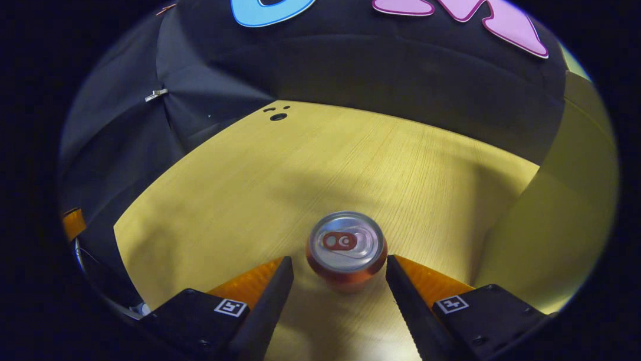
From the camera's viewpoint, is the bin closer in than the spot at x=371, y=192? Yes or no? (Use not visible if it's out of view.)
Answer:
not visible
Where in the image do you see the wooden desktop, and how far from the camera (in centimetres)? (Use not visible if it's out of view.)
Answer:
x=324, y=163, 36cm
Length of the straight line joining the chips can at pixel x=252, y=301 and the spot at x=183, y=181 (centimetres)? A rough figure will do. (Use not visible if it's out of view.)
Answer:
not visible
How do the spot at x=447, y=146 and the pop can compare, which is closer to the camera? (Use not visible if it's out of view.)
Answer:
The pop can
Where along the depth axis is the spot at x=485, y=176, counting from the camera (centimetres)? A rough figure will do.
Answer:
About 27cm
